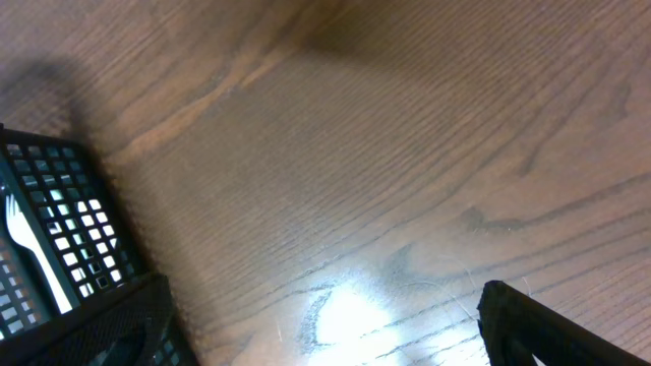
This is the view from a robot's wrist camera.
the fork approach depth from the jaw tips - 0.180 metres
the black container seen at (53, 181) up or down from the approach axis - down
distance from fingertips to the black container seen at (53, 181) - 0.255 metres
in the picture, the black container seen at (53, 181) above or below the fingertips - above
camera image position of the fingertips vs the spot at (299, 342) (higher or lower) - higher
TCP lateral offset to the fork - 0.278 metres left
